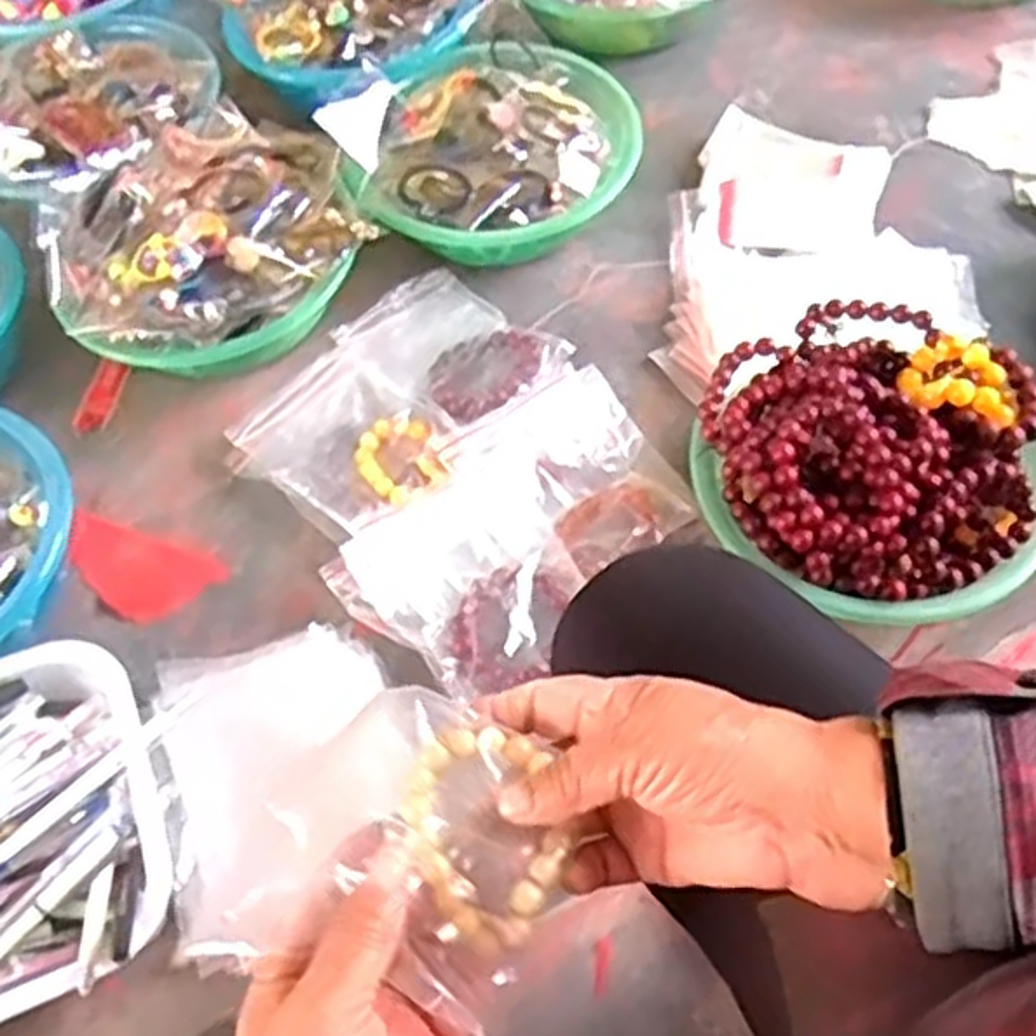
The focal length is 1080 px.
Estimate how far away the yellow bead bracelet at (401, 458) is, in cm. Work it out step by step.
Opposite edges: (358, 479), (443, 438)
Physical size ≈ 6.7 cm
Size in pixels = √((443 − 358)² + (479 − 438)²) = 94 px
Depth = focal length × physical size ÷ size in pixels = 1080 × 6.7 ÷ 94 = 77.0 cm
